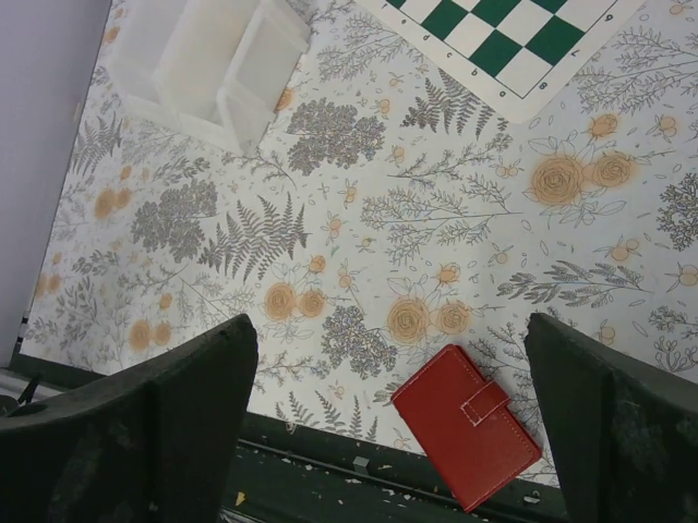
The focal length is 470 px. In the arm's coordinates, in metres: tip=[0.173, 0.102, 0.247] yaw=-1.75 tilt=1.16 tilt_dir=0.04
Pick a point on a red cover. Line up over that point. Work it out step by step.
Red cover: at (477, 444)
Where the gripper would land: (537, 357)
Gap right in the image ≈ -0.044 m
Gap up in the image ≈ -0.063 m
Image right, in the arm's axes = (cos(yaw), sin(yaw)) = (cos(-1.75), sin(-1.75)) = (-0.178, -0.984)
Image up, in the arm's axes = (-sin(yaw), cos(yaw)) = (0.984, -0.178)
Move = gap right · image right + gap up · image up = -0.044 · (-0.178, -0.984) + (-0.063) · (0.984, -0.178) = (-0.054, 0.055) m
New position = tip + move = (0.173, 0.102) + (-0.054, 0.055) = (0.119, 0.157) m
Distance to move = √((-0.054)² + 0.055²) = 0.077 m
Lined up before moving (within 0.02 m)? 0.077 ≥ 0.02, so no
